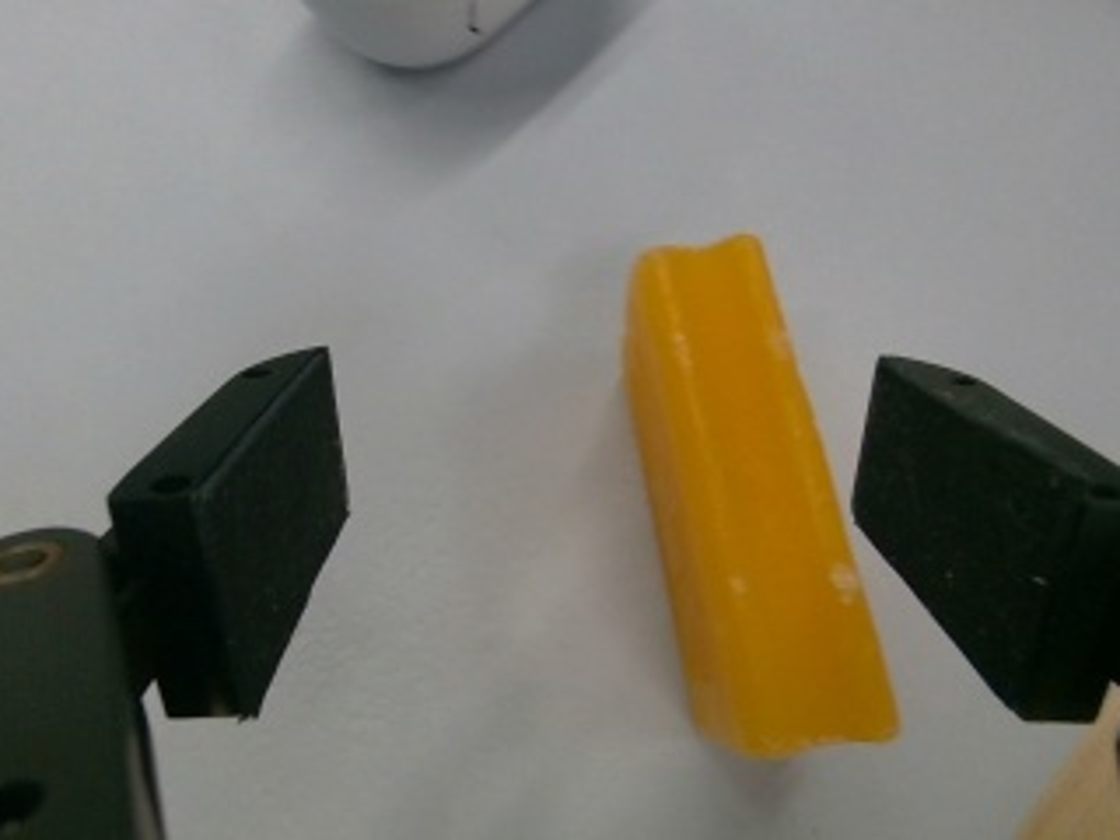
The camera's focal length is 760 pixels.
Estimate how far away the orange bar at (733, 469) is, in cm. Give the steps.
Actual size ≈ 10.3 cm
Opposite edges: (679, 251), (803, 747)
Apparent size = √((803 − 679)² + (747 − 251)²) = 511 px
Depth = focal length × actual size / apparent size = 760 × 10.3 / 511 = 15.3 cm
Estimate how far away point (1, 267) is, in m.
0.248
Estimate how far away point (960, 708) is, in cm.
19.7
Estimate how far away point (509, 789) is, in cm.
19.2
